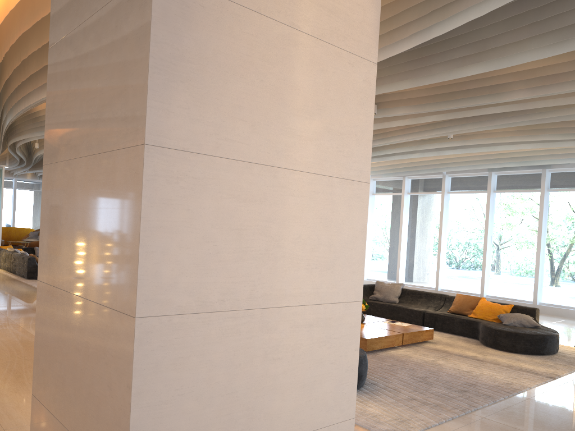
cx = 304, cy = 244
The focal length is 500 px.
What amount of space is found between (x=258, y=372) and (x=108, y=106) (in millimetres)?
1287

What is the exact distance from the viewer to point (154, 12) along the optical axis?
1778 mm

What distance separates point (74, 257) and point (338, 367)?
138cm

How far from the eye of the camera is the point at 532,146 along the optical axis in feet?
31.6

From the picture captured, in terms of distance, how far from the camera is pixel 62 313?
7.82ft

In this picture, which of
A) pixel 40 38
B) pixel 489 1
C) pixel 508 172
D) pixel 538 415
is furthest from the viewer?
pixel 508 172

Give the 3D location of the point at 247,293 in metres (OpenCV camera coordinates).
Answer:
(-0.24, 0.21, 2.12)

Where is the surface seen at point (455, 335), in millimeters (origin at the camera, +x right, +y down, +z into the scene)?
(2569, 1551, 8476)

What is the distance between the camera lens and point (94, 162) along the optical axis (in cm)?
214

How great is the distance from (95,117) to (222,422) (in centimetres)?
141

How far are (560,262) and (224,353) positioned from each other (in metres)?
11.8

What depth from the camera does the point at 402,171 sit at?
14.6 meters

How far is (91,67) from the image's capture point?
220 cm

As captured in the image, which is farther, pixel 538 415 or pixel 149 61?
pixel 538 415

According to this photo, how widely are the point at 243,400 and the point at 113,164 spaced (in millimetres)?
1122

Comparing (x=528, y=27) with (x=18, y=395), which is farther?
(x=528, y=27)

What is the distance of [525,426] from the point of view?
4.41 meters

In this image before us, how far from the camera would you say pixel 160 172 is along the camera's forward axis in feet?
6.00

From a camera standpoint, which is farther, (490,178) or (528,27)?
(490,178)

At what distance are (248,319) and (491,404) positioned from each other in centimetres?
375

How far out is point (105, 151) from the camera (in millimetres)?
2049

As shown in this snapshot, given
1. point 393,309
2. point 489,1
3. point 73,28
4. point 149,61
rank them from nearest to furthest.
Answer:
point 149,61 < point 73,28 < point 489,1 < point 393,309

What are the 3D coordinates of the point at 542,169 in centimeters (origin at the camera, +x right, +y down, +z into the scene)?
(579, -183, 1212)
